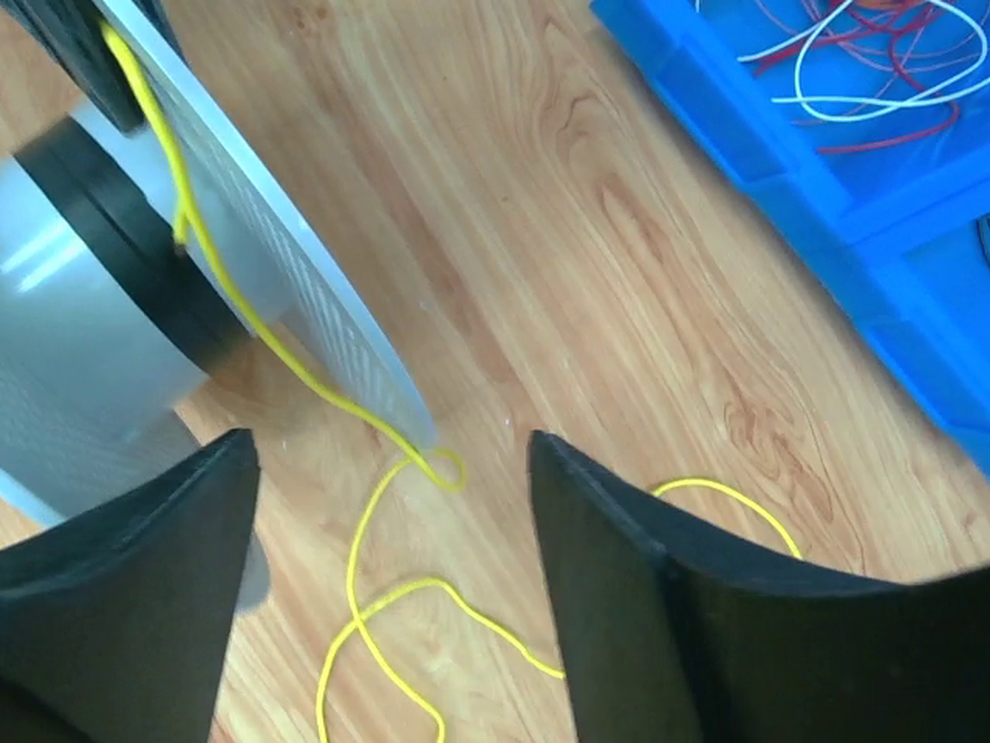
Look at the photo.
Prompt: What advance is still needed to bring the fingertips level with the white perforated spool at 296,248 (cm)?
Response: Approx. 1.1cm

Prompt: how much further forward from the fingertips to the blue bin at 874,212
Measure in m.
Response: Approx. 0.137m

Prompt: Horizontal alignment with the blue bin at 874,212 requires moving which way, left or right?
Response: Right

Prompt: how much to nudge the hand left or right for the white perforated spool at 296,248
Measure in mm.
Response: Left: 12mm

